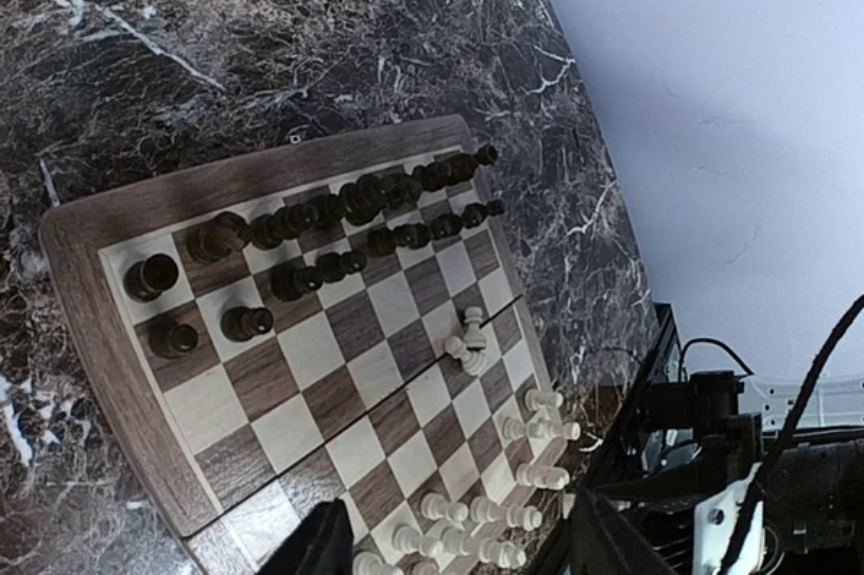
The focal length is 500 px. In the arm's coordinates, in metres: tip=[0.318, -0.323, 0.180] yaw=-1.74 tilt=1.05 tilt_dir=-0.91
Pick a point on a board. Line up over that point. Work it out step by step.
Board: pixel (344, 405)
Going straight down, the gripper lands at: (205, 450)
Offset right in the image ≈ 0.074 m
Offset up in the image ≈ 0.023 m
Image right, in the arm's axes = (cos(yaw), sin(yaw)) = (cos(-1.74), sin(-1.74)) = (-0.168, -0.986)
Image up, in the arm's axes = (-sin(yaw), cos(yaw)) = (0.986, -0.168)
Move = offset right × image right + offset up × image up = 0.074 × (-0.168, -0.986) + 0.023 × (0.986, -0.168) = (0.010, -0.077) m
Goal = tip + move = (0.318, -0.323) + (0.010, -0.077) = (0.328, -0.400) m
Length of the move = √(0.010² + (-0.077)²) = 0.078 m
Lined up before moving (within 0.02 m)? 0.078 ≥ 0.02, so no
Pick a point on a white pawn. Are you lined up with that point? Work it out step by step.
White pawn: pixel (409, 539)
Going straight down, the gripper lands at: (205, 450)
Offset right in the image ≈ 0.117 m
Offset up in the image ≈ -0.056 m
Image right, in the arm's axes = (cos(yaw), sin(yaw)) = (cos(-1.74), sin(-1.74)) = (-0.168, -0.986)
Image up, in the arm's axes = (-sin(yaw), cos(yaw)) = (0.986, -0.168)
Move = offset right × image right + offset up × image up = 0.117 × (-0.168, -0.986) + (-0.056) × (0.986, -0.168) = (-0.075, -0.106) m
Goal = tip + move = (0.318, -0.323) + (-0.075, -0.106) = (0.243, -0.429) m
Length of the move = √((-0.075)² + (-0.106)²) = 0.130 m
Lined up (within 0.02 m)? 0.130 ≥ 0.02, so no
